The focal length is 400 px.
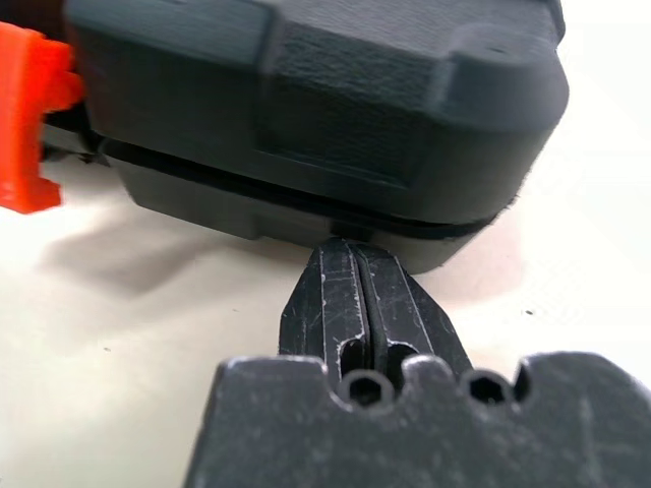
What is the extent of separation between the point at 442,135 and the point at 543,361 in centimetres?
3.5

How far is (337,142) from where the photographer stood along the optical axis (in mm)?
69

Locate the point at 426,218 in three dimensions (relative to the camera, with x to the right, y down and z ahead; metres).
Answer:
(0.020, -0.004, 0.078)

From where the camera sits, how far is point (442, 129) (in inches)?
2.45

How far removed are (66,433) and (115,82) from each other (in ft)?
0.240

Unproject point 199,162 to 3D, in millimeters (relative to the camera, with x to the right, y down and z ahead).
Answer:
(-23, -15, 77)

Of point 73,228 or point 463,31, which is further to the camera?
point 73,228

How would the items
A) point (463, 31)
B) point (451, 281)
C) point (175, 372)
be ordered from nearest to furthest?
point (463, 31)
point (175, 372)
point (451, 281)

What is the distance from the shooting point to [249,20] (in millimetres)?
61

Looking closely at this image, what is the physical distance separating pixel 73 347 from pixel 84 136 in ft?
0.162

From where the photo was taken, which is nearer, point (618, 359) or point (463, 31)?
point (463, 31)

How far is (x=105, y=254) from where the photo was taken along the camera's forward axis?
10.7 cm

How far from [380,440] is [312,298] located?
3.0 cm

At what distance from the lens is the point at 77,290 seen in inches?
3.97

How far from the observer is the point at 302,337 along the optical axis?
0.063 m

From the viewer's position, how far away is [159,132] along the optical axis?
0.243ft

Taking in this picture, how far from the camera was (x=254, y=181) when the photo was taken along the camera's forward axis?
0.082m
